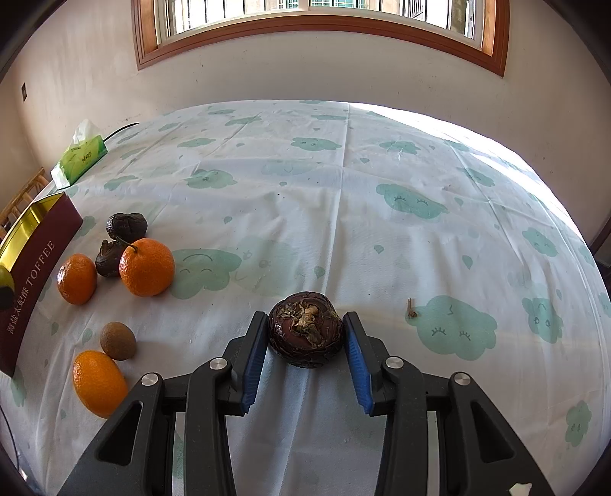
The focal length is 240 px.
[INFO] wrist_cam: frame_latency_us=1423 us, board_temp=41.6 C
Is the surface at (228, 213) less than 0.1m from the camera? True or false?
False.
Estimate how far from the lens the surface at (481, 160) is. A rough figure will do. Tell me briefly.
0.29m or so.
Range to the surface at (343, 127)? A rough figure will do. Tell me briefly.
Somewhere near 0.32m.
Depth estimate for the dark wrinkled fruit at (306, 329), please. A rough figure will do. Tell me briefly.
0.10m.
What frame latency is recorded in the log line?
The recorded frame latency is 1423 us.
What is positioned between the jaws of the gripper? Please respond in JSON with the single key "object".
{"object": "round dark brown item with a dry, papery top"}
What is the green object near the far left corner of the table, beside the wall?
A pack of tissues
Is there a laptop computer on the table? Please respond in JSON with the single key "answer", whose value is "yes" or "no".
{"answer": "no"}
